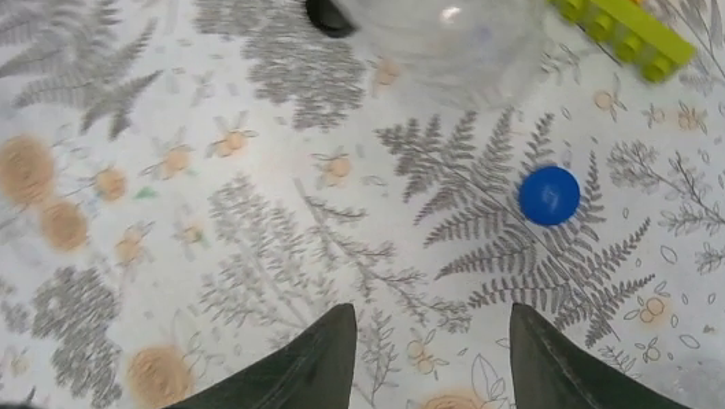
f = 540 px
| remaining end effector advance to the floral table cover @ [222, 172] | 14cm |
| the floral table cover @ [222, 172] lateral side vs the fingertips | left |
